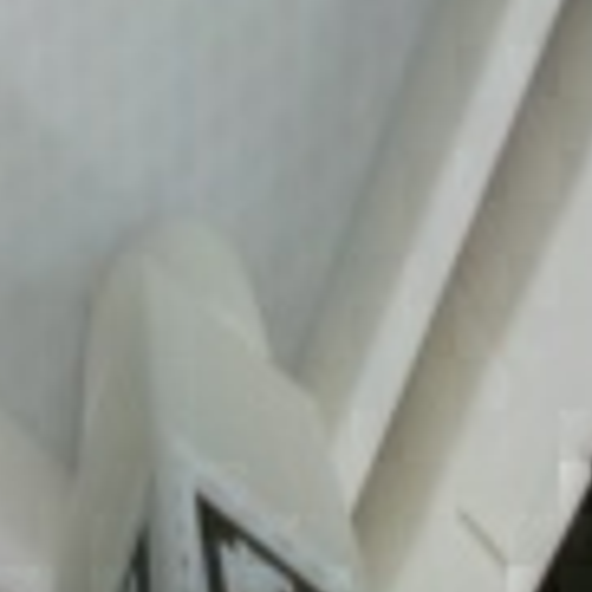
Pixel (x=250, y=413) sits 14.2 centimeters from the camera.
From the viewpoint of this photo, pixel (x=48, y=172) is 17.9 centimeters away.
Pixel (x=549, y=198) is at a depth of 16.8 centimeters.
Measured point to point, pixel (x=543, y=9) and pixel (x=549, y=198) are 1.7 centimeters apart.
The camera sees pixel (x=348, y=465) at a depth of 17.1 centimeters.
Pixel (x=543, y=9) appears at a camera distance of 16.2 centimeters.
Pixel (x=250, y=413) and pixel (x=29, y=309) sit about 5.9 centimeters from each other.
